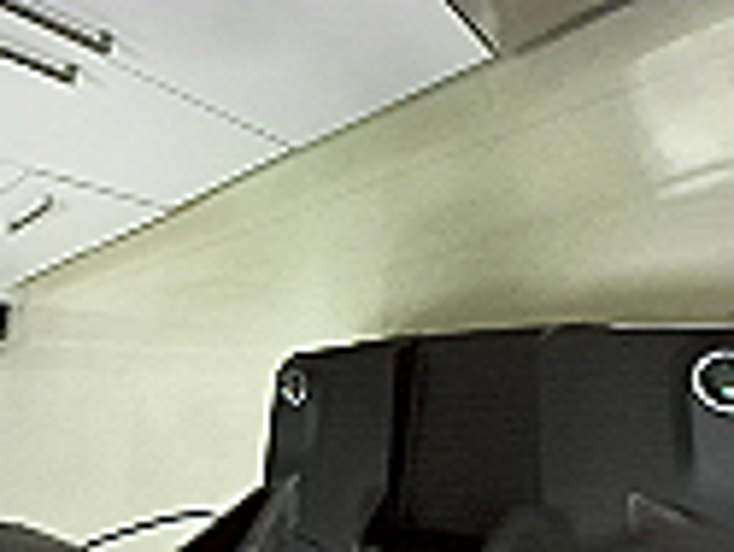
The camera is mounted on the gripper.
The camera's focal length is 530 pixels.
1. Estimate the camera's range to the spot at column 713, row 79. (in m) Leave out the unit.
0.762
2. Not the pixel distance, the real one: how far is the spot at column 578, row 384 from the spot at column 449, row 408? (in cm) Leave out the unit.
18.3
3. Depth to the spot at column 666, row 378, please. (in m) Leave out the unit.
0.491
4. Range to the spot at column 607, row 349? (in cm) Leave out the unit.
53.1
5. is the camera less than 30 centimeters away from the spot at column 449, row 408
No.
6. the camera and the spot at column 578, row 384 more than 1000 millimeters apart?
No.
